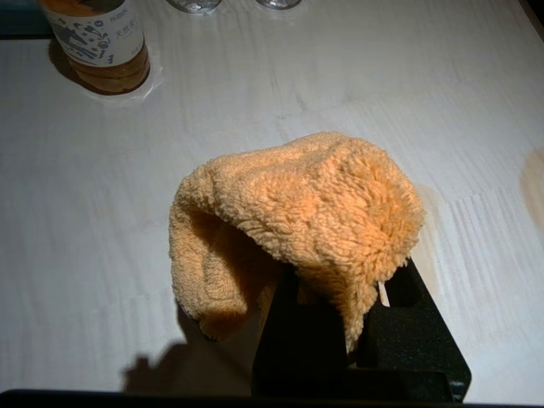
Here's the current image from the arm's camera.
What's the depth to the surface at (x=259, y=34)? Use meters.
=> ~0.394 meters
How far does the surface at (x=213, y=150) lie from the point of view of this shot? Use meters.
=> ~0.343 meters
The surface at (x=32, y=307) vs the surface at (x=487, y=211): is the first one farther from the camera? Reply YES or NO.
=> NO
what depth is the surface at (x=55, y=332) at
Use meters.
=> ~0.281 meters
